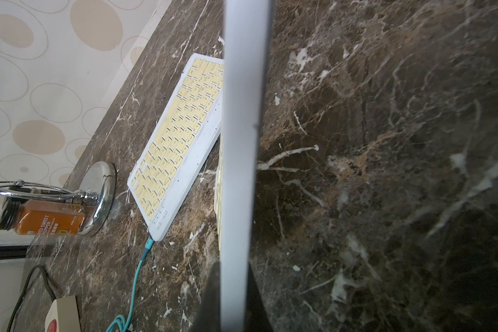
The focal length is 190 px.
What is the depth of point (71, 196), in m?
0.373
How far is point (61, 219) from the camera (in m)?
0.343
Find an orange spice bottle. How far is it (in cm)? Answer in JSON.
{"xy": [34, 217], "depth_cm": 31.7}
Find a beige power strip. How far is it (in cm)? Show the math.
Location: (61, 319)
Edges: (47, 313), (78, 313)
Size in pixels = 78 - 47 = 31 px
Actual size ≈ 5.6 cm
Distance from the camera = focal length · actual size / size in pixels = 190 · 5.6 / 31 = 34.3 cm
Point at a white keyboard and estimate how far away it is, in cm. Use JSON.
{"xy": [163, 175], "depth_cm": 28.6}
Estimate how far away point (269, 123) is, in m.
0.203
